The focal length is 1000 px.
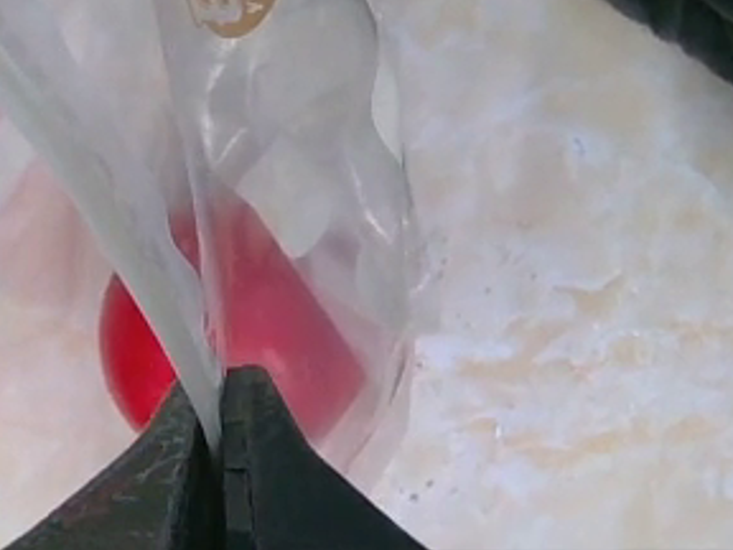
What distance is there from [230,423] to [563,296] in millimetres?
276

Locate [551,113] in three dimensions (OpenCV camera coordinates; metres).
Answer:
(0.065, -0.058, 0.364)

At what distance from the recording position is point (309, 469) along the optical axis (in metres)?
0.101

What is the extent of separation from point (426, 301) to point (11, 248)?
0.146m

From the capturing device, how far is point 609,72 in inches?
14.48

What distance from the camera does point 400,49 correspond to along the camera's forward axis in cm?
34.5

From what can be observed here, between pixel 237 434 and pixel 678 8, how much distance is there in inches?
11.12

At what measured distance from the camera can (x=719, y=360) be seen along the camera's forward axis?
40.0 centimetres

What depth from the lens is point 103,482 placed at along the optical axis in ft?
0.316

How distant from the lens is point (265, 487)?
0.095 meters

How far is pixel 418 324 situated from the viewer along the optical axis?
363 mm

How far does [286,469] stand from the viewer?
0.101 metres

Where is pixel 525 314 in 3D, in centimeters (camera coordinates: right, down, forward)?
(5.7, 1.4, 37.5)

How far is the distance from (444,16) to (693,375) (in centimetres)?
16.8

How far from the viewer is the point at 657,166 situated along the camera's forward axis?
379 millimetres

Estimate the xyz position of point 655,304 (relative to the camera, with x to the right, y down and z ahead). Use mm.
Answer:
(107, 11, 389)

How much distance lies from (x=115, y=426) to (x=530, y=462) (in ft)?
0.509
